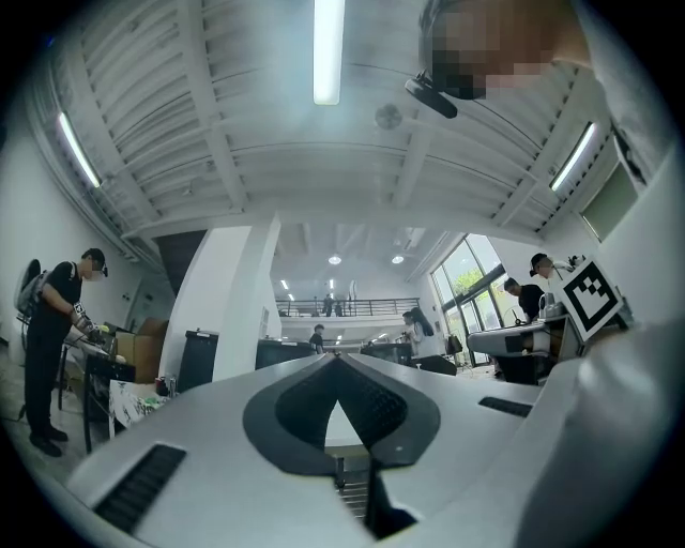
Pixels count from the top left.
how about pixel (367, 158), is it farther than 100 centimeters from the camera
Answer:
Yes
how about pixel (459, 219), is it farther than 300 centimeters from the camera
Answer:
No
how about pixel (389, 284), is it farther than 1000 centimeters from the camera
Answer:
No
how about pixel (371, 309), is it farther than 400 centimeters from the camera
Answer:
Yes
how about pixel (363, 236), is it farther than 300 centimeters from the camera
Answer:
Yes
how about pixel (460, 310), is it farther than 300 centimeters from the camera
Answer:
Yes
